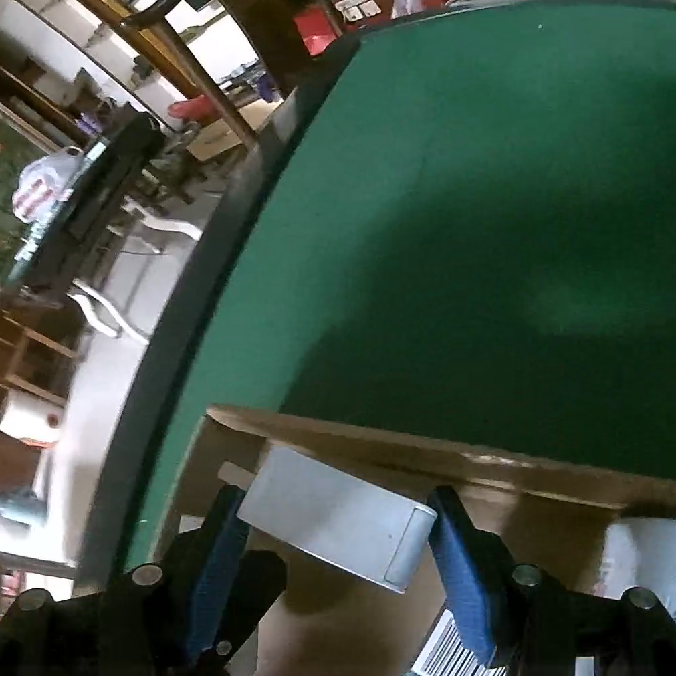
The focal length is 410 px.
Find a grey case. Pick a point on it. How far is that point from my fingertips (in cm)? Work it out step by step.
Where the fingertips would meet: at (339, 509), depth ≈ 12.9 cm
Grey case: at (335, 523), depth ≈ 10.1 cm
Forward = object depth - fingertip depth = 10.1 - 12.9 = -2.8 cm
Right of the fingertips ≈ -0.1 cm
Down from the fingertips ≈ -0.4 cm
Total distance = √(forward² + right² + down²) = √((-2.8)² + (-0.1)² + (-0.4)²) = 2.8 cm
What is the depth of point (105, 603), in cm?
6.4
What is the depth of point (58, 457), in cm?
186.2
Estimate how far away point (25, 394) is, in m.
1.821
